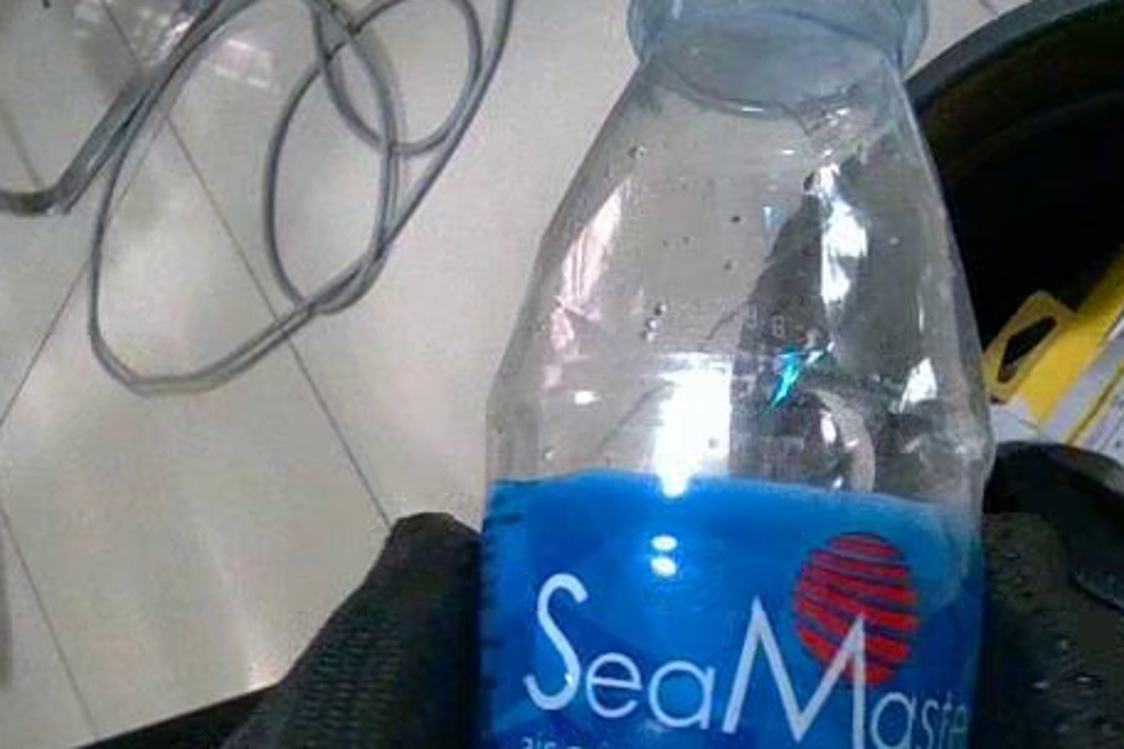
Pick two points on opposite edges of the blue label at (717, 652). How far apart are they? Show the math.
Real size ≈ 3.9 cm
Edges: (483, 627), (973, 680)
Apparent size = √((973 - 483)² + (680 - 627)²) = 493 px
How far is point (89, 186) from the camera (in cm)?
98.7
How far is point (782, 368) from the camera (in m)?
0.080
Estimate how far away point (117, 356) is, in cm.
98.7
